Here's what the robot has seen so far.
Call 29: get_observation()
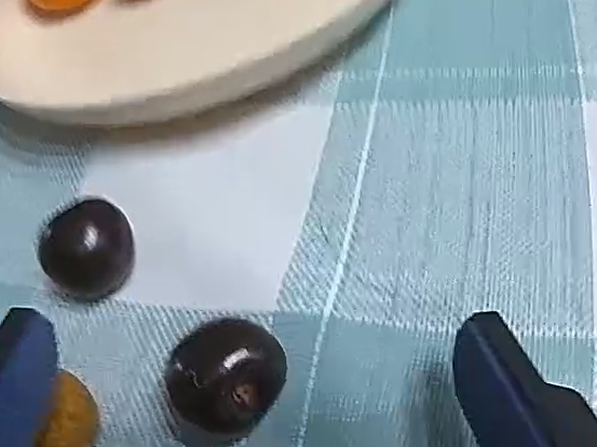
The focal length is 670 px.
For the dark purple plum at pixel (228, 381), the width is 0.024 m.
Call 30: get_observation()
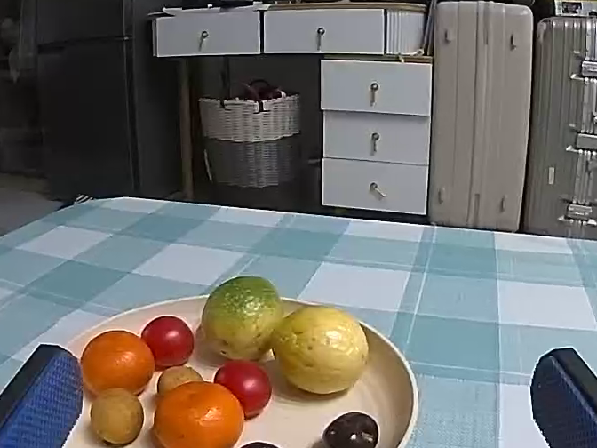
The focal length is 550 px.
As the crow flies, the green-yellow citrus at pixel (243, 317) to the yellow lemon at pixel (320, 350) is 0.054 m.
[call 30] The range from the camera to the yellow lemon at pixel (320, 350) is 0.268 m.
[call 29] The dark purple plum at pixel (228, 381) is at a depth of 0.129 m.
